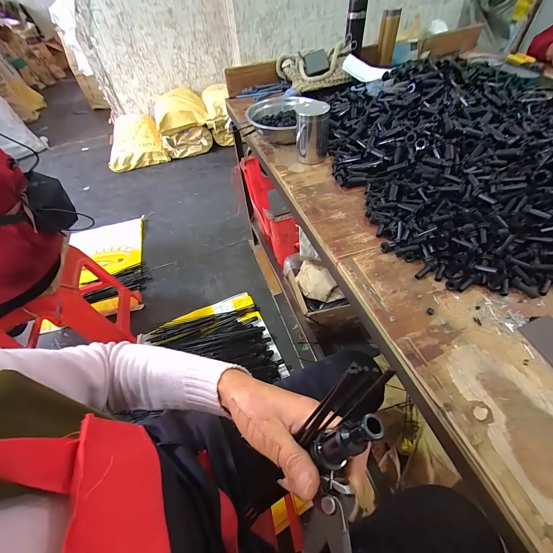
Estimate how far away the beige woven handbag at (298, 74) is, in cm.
93.4
